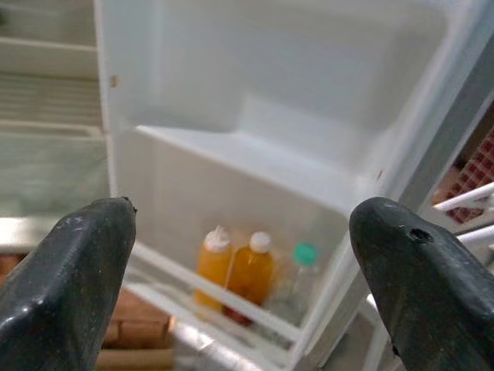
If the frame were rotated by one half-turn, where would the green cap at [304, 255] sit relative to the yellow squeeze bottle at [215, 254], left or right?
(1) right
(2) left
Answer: 2
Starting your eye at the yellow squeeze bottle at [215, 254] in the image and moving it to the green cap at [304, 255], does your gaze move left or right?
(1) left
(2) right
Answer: 2
